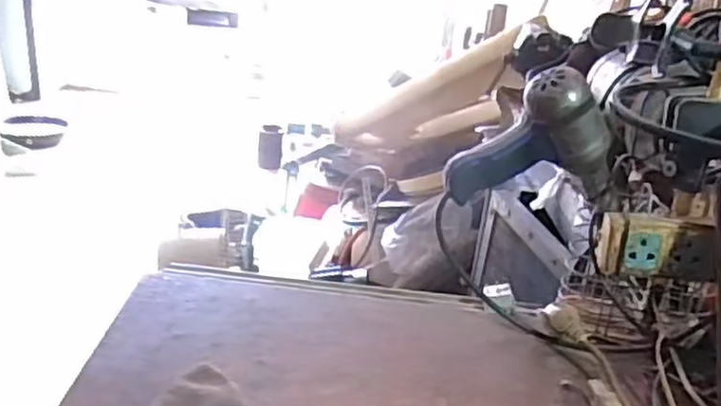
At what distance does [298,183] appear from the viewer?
265.3cm

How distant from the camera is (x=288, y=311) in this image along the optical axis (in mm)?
679

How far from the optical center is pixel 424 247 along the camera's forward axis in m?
1.997

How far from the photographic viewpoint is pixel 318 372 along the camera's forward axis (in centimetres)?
60.3

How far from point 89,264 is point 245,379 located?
214.0cm

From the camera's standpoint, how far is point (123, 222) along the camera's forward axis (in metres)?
2.728

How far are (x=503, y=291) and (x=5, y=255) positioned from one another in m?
2.070

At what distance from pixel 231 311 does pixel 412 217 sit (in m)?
1.420

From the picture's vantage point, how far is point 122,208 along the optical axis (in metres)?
2.765

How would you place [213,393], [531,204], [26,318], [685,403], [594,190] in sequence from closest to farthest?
[213,393] < [685,403] < [594,190] < [531,204] < [26,318]

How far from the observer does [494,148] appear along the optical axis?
2.134 feet

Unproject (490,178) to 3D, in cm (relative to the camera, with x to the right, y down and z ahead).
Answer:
(12.1, -2.2, 66.0)

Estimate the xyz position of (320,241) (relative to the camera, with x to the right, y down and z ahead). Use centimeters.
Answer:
(-12.5, 12.2, 230.2)

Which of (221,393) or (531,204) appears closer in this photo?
(221,393)

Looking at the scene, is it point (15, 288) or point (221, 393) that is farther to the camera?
point (15, 288)

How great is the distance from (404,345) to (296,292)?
0.129m

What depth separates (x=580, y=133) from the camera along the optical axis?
0.641 m

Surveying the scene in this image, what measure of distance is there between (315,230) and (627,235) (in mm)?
1759

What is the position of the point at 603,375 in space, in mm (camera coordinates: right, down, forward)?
(218, 154, 631)

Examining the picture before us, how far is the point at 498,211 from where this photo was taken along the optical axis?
4.113 feet

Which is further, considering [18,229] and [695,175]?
[18,229]

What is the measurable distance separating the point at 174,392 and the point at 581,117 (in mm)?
406

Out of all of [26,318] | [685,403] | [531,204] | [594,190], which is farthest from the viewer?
[26,318]
